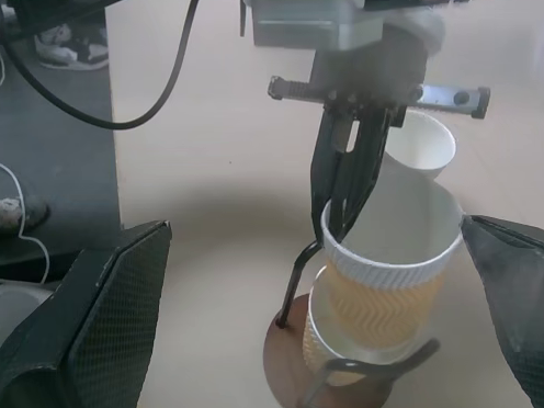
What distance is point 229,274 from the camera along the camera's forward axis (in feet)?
1.19

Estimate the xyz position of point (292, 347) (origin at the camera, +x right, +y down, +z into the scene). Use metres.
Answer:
(0.015, 0.109, 0.331)

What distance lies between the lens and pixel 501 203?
17.10 inches

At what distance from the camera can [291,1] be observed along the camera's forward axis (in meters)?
0.14

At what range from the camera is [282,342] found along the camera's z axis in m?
0.33

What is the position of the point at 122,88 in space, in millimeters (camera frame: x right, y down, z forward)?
(-167, -130, 481)

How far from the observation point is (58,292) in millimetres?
69

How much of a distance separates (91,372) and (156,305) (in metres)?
0.03

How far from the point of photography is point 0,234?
1.06 m

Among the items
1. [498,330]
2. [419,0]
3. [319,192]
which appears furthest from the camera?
[319,192]

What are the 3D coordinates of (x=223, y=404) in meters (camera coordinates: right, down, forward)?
(-0.034, 0.141, 0.307)

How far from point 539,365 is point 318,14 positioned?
0.389 ft

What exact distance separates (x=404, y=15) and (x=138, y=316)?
14.5 cm

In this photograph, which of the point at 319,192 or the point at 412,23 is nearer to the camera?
the point at 412,23

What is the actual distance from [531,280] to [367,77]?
0.14m

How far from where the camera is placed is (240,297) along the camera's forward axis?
35.3cm

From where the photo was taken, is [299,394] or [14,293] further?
[14,293]

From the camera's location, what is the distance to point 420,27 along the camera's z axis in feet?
0.58

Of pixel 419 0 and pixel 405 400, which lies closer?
pixel 419 0

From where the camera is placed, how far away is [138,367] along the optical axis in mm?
80

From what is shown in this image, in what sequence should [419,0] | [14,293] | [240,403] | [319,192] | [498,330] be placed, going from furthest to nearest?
[14,293] → [240,403] → [319,192] → [419,0] → [498,330]

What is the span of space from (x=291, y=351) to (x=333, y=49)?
243mm

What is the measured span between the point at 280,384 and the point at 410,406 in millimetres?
94
